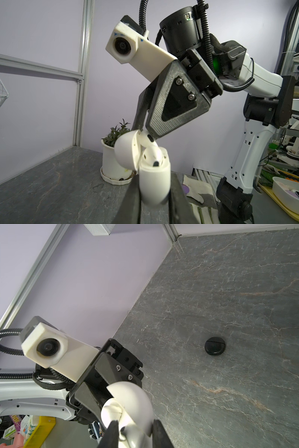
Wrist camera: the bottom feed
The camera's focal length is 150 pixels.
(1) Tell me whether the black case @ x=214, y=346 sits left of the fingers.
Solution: No
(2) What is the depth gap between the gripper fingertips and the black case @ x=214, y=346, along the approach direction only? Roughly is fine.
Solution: 27 centimetres
